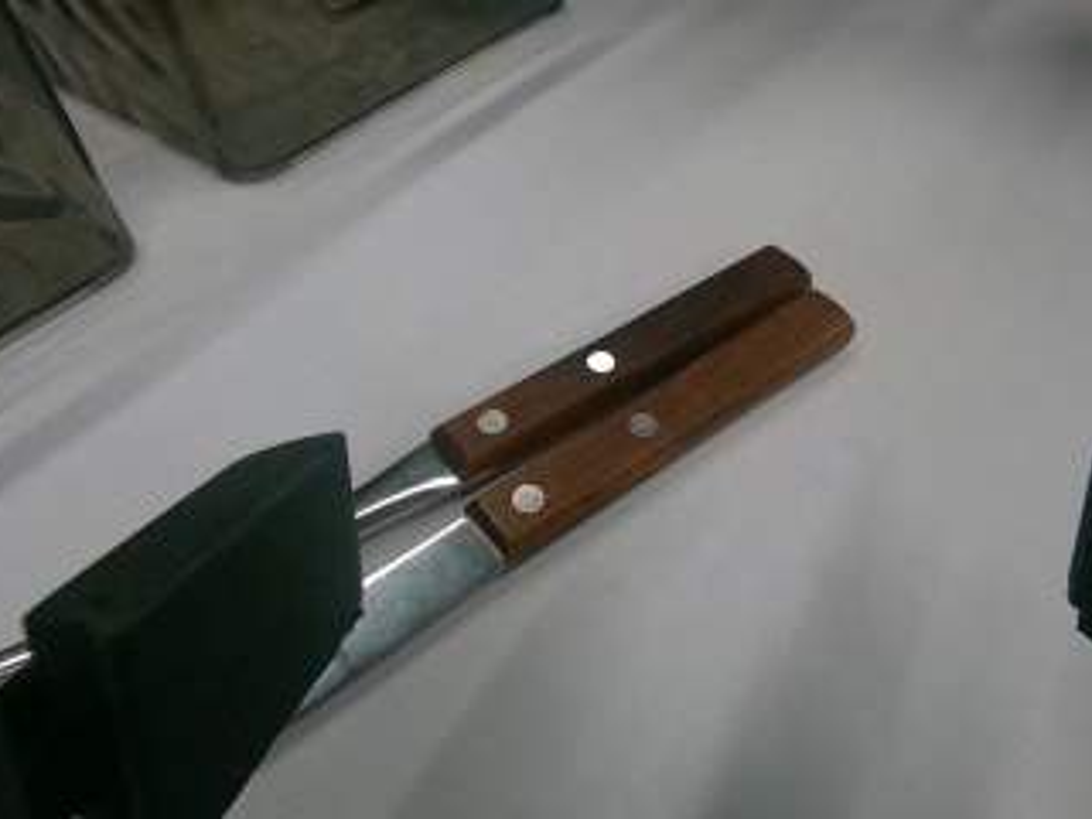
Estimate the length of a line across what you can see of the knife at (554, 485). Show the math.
Physical size: about 1.3 cm
Edge pixels: (537, 460), (577, 519)
Size in the image = sqrt((577 - 537)^2 + (519 - 460)^2) = 71 px
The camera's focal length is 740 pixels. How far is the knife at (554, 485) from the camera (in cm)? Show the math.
Distance = focal length * physical size / size in the image = 740 * 1.3 / 71 = 13.5 cm
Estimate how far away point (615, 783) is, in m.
0.116
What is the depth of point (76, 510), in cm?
13.4
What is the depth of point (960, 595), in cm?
14.2
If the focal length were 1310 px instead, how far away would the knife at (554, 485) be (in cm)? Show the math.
Distance = focal length * physical size / size in the image = 1310 * 1.3 / 71 = 24.0 cm
